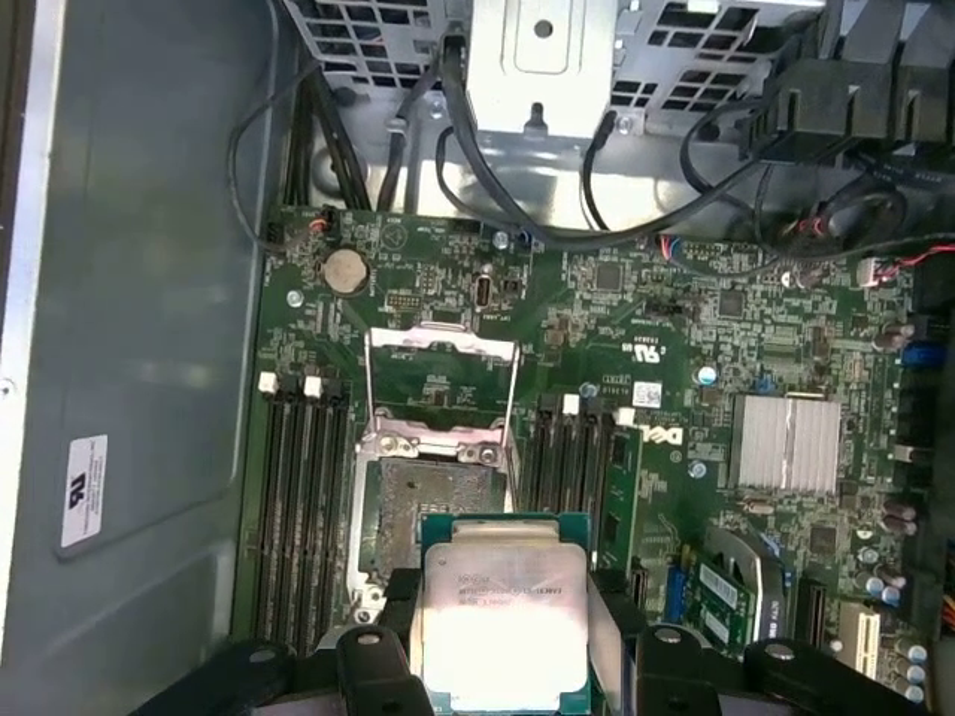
[request] Give me the width of the finned heat sink, please.
[1] 100 mm [2] 46 mm [3] 68 mm
[reply] 2
[request] Give me the range from the camera to the cpu cover.
[1] 31 mm [2] 234 mm [3] 61 mm [4] 119 mm
[reply] 2
